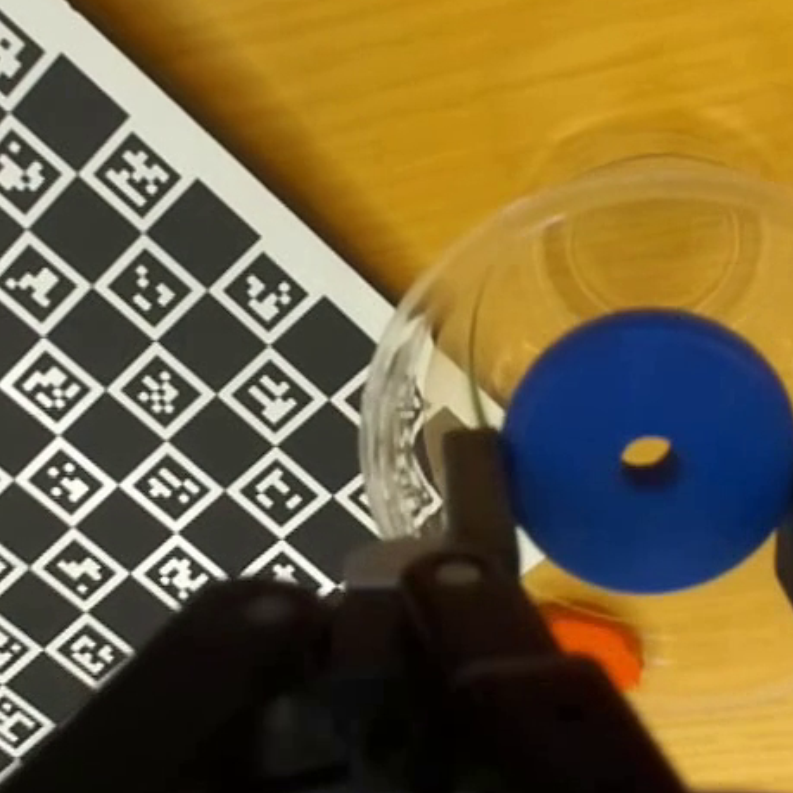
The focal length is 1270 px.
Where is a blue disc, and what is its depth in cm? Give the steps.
Position in the image: (648, 434)
Edges: (634, 309), (669, 589)
Size in pixels = sqrt((669 - 634)^2 + (589 - 309)^2) = 282 px
Actual size: about 3.8 cm
Distance from the camera = focal length * actual size / size in pixels = 1270 * 3.8 / 282 = 17.1 cm
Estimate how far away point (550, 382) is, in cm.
16.5
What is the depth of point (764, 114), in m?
0.282
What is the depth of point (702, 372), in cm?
16.2
